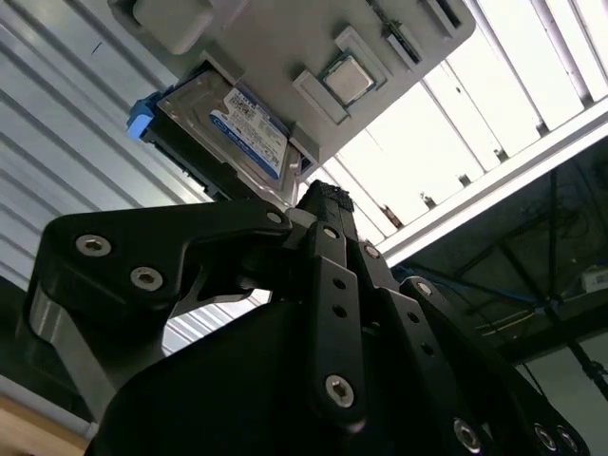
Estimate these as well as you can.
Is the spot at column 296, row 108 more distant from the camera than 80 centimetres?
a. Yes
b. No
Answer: b
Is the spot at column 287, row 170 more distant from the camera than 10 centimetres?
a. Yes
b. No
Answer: a
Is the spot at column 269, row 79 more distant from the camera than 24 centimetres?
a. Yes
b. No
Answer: a
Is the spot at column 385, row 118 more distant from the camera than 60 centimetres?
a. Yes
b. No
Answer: b
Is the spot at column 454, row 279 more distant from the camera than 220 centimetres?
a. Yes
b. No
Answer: b
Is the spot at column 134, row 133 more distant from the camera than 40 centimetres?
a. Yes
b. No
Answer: b
